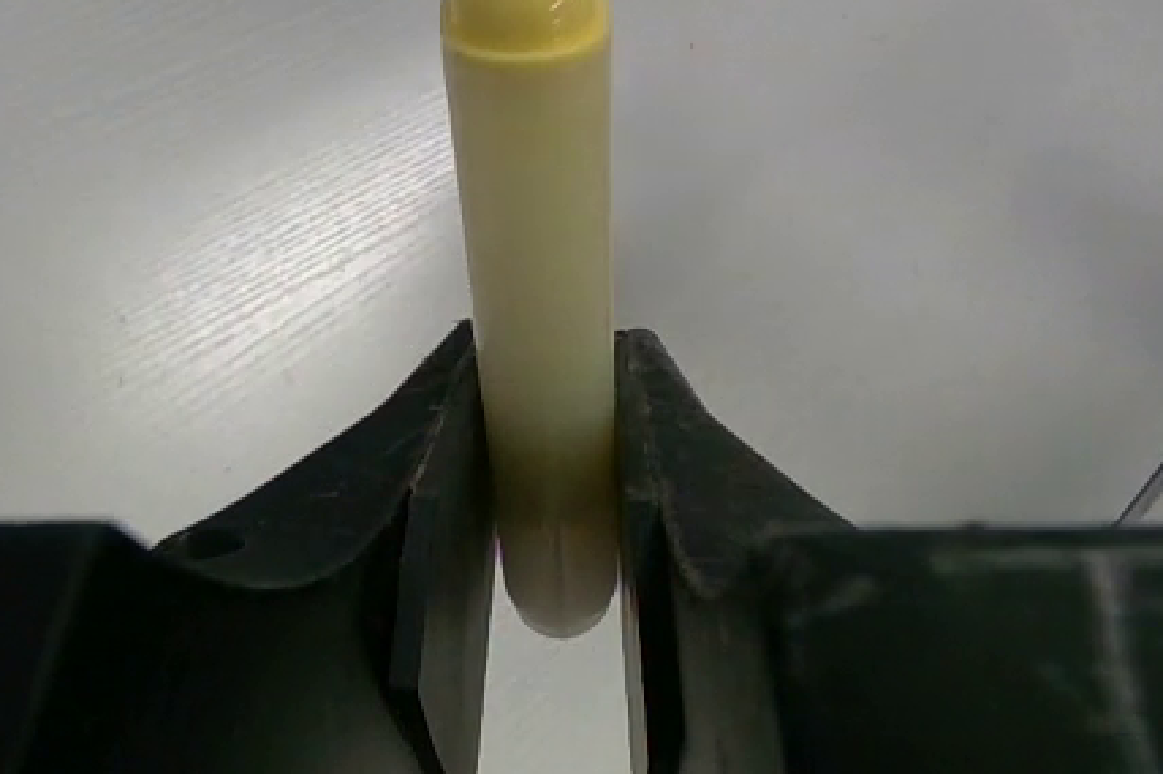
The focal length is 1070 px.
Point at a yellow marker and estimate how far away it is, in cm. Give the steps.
Location: (528, 107)
Opposite edges: (454, 156), (609, 153)
Size in the image = √((609 − 454)² + (156 − 153)²) = 155 px
Physical size ≈ 1.4 cm
Depth = focal length × physical size / size in the image = 1070 × 1.4 / 155 = 9.7 cm
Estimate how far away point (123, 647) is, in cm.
3.4
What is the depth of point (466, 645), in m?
0.076
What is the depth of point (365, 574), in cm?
6.3
